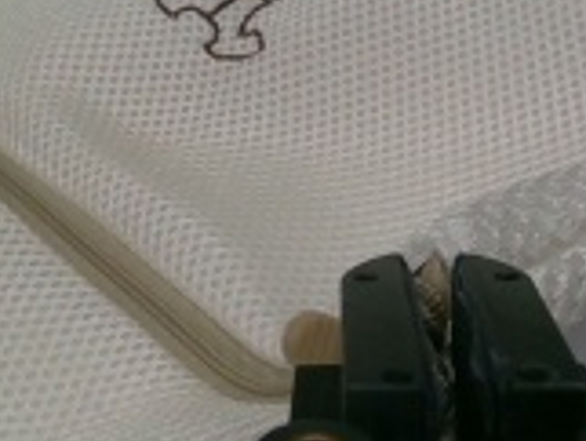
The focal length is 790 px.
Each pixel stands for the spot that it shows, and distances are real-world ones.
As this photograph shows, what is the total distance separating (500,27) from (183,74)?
0.101 m

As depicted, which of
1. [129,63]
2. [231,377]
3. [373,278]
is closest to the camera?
[373,278]

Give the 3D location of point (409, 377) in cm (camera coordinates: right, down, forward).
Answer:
(1.2, 1.5, 7.7)

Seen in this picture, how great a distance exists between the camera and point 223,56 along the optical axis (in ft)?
0.869

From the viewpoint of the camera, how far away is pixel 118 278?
22.0 centimetres

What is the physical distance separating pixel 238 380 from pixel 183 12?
143 mm

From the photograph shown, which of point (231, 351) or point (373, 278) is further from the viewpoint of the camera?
point (231, 351)

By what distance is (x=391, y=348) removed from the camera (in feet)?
0.270

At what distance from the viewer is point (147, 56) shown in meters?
0.270

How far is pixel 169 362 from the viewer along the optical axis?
20.0 cm

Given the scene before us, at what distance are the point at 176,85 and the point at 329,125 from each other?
0.180 feet

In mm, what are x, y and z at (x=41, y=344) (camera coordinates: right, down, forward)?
(-65, 33, 212)

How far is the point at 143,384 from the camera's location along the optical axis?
19.8 cm

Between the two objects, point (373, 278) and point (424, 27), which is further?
point (424, 27)

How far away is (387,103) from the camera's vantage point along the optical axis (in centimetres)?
23.8

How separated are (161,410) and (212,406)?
0.041 feet

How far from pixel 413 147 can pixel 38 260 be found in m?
0.111

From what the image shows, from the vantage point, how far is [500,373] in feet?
0.248

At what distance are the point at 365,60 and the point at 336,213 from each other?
5.7 cm

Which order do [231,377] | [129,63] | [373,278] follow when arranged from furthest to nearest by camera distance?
[129,63]
[231,377]
[373,278]

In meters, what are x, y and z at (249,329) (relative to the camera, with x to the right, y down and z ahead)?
(-0.010, 0.027, 0.195)

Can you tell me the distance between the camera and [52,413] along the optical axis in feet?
0.648
